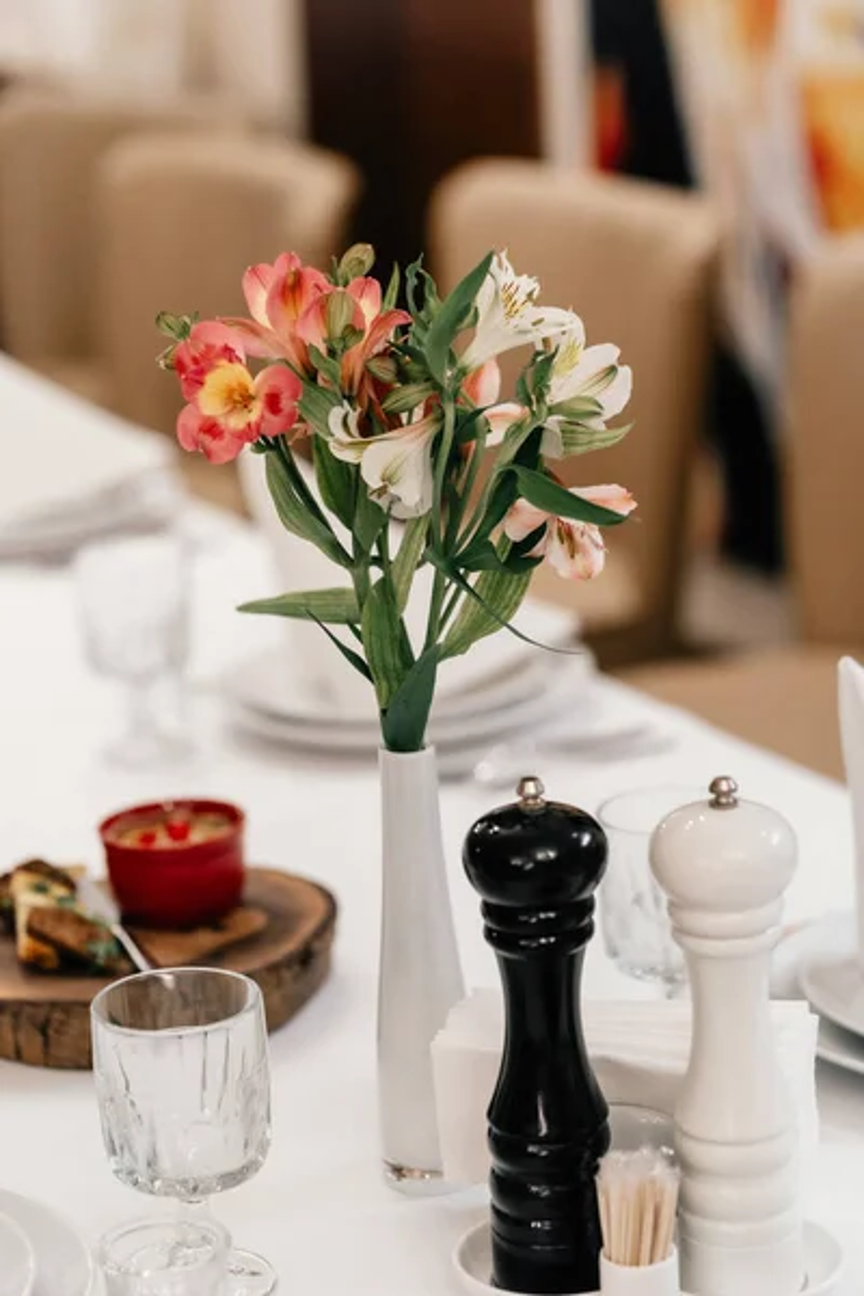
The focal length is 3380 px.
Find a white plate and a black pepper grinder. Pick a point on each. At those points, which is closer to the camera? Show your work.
White plate: at (439, 729), depth ≈ 224.0 cm
Black pepper grinder: at (541, 1042), depth ≈ 152.3 cm
Depths: 152.3 < 224.0
Answer: black pepper grinder
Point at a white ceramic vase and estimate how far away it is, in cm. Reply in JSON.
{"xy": [413, 968], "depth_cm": 163.3}
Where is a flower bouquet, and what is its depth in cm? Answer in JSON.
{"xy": [446, 513], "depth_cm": 159.2}
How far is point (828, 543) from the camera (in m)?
3.103
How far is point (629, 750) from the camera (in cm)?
225.7
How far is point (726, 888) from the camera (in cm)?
147.7
